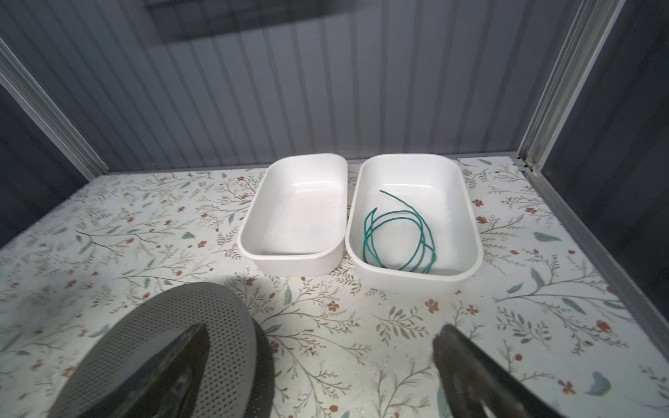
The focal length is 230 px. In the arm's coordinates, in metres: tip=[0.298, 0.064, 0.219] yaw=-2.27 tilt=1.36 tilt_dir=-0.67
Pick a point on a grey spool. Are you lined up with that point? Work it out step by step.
Grey spool: pixel (196, 302)
Where the gripper would land if lowered vertically: below the picture
Offset right in the picture ≈ -0.172 m
Offset up in the picture ≈ 0.109 m
Picture right, in the arm's axes = (cos(yaw), sin(yaw)) = (cos(-2.27), sin(-2.27)) = (-0.644, -0.765)
Picture up, in the arm's axes = (-sin(yaw), cos(yaw)) = (0.765, -0.644)
Move = offset right · picture right + offset up · picture up = -0.172 · (-0.644, -0.765) + 0.109 · (0.765, -0.644) = (0.194, 0.061) m
New position = tip + move = (0.298, 0.064) + (0.194, 0.061) = (0.492, 0.125) m
Distance to move = √(0.194² + 0.061²) = 0.203 m
Lined up (within 0.02 m)? 0.203 ≥ 0.02, so no
